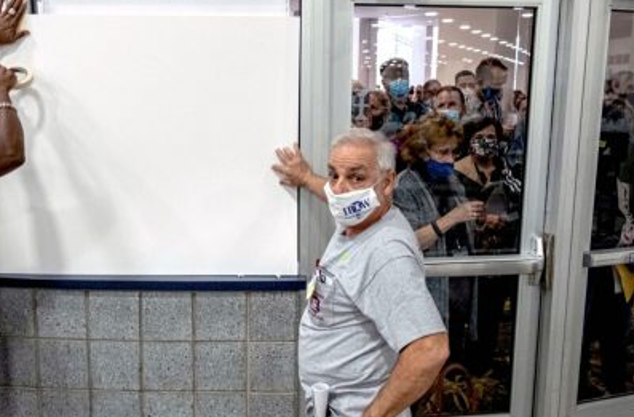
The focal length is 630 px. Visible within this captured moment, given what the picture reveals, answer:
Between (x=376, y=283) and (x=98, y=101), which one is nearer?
(x=376, y=283)

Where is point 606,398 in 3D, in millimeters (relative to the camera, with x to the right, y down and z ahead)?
(1193, 788, 2790)

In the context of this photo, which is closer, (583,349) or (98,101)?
(98,101)

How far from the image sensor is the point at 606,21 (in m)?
2.43

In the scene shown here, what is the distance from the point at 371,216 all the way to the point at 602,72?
1.36 meters

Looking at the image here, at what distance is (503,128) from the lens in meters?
2.45

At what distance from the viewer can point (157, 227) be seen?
2.12m

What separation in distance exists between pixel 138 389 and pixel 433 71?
1.55 meters

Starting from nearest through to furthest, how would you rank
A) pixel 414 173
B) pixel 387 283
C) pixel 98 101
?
pixel 387 283 < pixel 98 101 < pixel 414 173

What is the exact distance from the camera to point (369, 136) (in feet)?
5.43

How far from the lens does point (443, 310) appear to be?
2.51 meters

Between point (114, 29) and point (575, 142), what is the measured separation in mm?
1692

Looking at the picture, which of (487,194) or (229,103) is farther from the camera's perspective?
(487,194)

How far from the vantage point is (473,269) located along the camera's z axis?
2.46m

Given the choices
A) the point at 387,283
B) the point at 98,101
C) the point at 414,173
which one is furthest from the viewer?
the point at 414,173

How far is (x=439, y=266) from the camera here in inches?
95.6

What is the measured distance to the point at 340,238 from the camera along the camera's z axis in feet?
5.57

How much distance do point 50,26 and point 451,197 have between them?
1555 mm

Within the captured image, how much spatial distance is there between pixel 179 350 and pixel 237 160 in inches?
27.3

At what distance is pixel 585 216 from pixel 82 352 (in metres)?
1.94

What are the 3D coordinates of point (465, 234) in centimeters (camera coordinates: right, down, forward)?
(56, 10, 248)

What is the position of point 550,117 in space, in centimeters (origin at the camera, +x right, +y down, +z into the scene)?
(86, -34, 245)

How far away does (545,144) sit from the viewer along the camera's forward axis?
246 centimetres
